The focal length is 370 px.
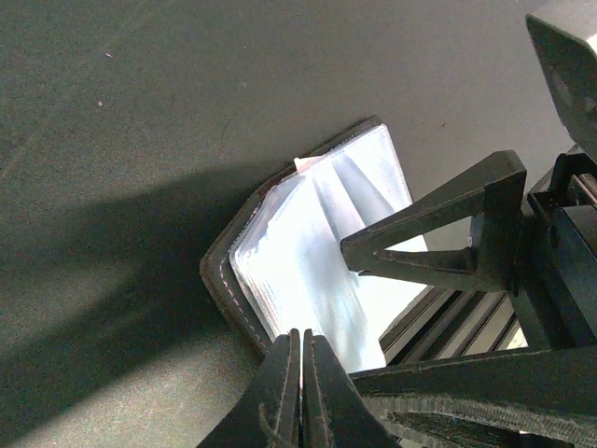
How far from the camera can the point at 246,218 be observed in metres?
0.141

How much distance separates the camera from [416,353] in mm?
228

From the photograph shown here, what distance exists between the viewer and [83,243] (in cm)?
11.2

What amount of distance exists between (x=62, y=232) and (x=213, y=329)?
0.061 meters

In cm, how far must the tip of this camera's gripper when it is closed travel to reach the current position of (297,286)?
3.2

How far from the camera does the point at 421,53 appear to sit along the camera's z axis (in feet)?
0.763

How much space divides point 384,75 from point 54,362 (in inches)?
7.97

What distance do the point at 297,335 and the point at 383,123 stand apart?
15.3cm

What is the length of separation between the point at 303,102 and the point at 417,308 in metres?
0.143

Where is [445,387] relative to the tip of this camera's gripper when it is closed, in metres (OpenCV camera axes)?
(0.037, 0.009, -0.001)

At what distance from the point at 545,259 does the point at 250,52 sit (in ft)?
0.472

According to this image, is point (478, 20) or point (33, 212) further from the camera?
point (478, 20)

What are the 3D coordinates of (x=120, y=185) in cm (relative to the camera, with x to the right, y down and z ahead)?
(-5.8, -1.4, 11.9)

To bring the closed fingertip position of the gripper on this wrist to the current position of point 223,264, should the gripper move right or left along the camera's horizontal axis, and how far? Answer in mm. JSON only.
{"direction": "left", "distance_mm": 23}

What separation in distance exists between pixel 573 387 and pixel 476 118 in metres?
0.246

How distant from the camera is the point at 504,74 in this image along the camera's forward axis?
314 mm

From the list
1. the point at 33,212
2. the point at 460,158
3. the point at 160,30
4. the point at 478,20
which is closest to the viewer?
the point at 33,212

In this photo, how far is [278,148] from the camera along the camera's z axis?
0.524ft

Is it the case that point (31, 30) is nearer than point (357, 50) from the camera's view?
Yes

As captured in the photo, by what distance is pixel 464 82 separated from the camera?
0.268 metres

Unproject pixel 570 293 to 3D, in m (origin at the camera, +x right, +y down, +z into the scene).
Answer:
(0.088, 0.022, 0.117)

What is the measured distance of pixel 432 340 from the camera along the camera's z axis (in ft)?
0.789

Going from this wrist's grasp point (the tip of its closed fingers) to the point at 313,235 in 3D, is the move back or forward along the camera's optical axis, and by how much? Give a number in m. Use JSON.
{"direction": "forward", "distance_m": 0.046}

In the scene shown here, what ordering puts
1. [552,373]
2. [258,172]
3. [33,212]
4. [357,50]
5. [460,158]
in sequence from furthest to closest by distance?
[460,158] > [357,50] > [258,172] > [33,212] > [552,373]

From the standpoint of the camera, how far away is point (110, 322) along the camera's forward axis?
11.6 cm

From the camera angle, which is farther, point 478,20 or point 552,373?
point 478,20

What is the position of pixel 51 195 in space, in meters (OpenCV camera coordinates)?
(-0.073, -0.009, 0.107)
